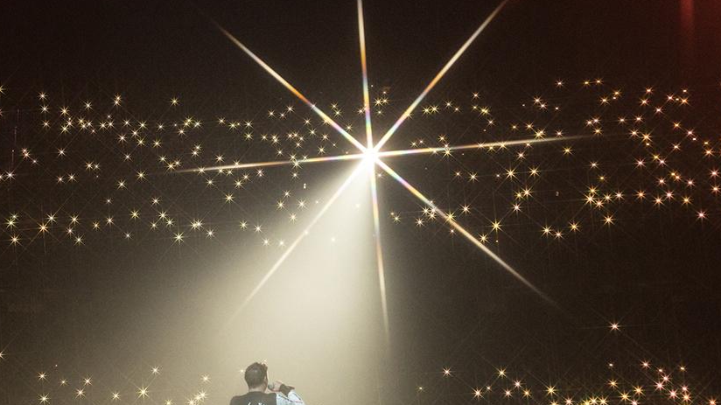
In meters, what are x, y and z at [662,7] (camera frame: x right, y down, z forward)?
(2.21, -1.46, 8.25)

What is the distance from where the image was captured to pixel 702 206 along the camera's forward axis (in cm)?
840

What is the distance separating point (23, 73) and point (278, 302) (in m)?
3.06

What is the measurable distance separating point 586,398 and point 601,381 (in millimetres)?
328

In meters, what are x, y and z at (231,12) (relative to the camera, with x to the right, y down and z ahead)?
(-1.02, -1.51, 8.34)

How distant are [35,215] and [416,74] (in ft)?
10.4

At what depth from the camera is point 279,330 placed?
960cm

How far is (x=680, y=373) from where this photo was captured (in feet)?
27.5

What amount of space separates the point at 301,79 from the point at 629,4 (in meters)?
2.51

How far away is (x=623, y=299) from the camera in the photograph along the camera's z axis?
29.3 ft

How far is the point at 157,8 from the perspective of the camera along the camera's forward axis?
8.29 m

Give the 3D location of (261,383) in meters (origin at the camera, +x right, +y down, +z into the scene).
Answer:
(-0.60, 1.08, 6.39)

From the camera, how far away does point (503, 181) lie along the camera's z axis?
8.41 metres

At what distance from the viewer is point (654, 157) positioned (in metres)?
8.37

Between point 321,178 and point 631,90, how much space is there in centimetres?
243

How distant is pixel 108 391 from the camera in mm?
8279

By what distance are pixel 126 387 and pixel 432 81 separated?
3400mm

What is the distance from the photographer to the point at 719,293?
8671 millimetres
